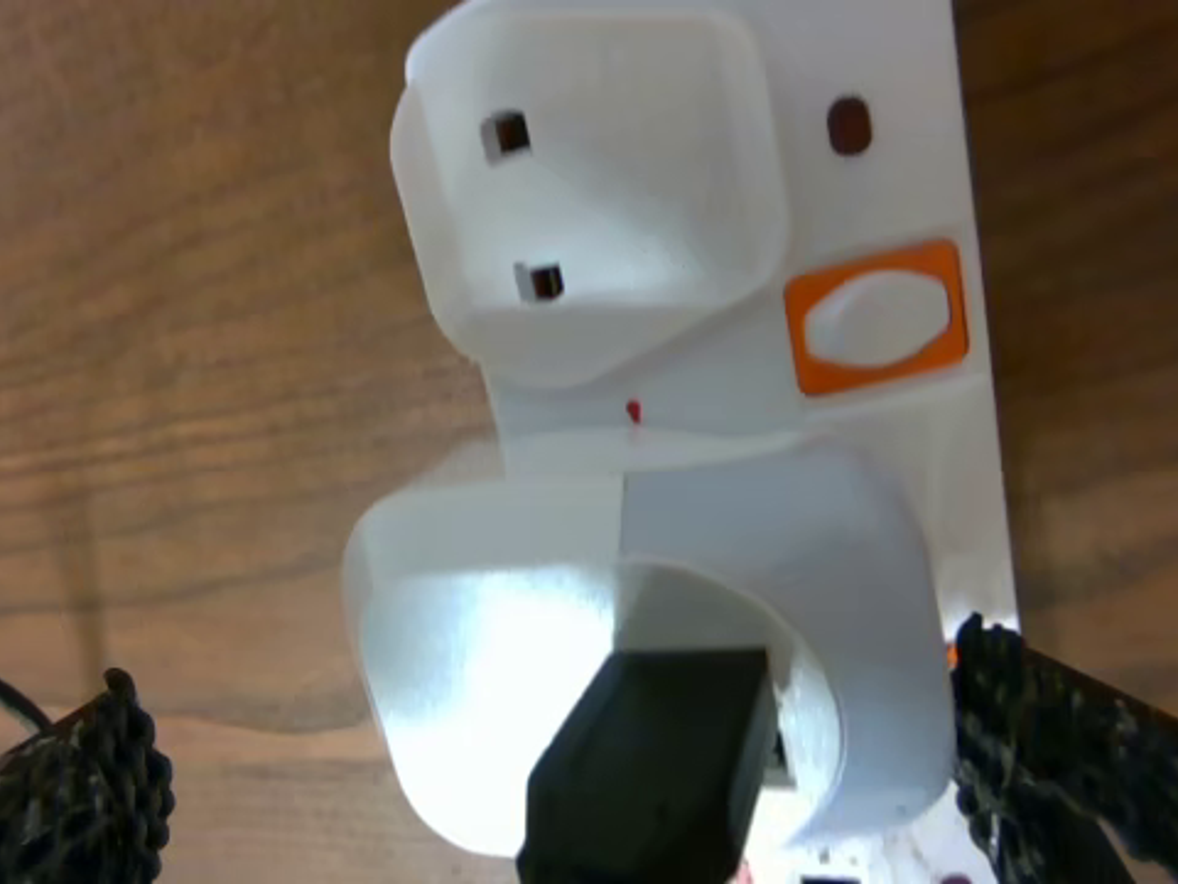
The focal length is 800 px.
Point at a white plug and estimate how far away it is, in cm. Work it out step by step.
Location: (587, 155)
Endpoints: (408, 218), (777, 149)
Size in pixels = sqrt((777 - 408)**2 + (218 - 149)**2) = 375 px
Actual size ~ 4.6 cm
Distance = focal length * actual size / size in pixels = 800 * 4.6 / 375 = 9.8 cm
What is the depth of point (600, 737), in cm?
6.6
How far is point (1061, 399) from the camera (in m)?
0.113
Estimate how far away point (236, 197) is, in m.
0.148
